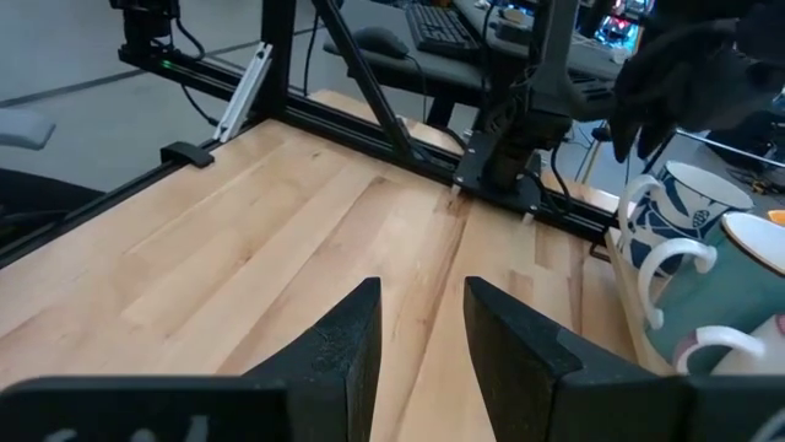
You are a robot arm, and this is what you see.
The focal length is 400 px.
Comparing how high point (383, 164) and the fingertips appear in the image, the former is higher.
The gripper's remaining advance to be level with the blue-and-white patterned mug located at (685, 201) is 26.5 centimetres.
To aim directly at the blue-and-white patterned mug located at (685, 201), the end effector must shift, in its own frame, down.
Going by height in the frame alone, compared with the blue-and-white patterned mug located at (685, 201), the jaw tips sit lower.
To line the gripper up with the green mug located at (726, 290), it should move 24.8 centimetres to the right and 9.9 centimetres down.
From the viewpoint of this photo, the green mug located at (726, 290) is 30.1 centimetres away.
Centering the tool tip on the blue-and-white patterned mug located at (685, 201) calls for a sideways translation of 27.3 centimetres to the right.
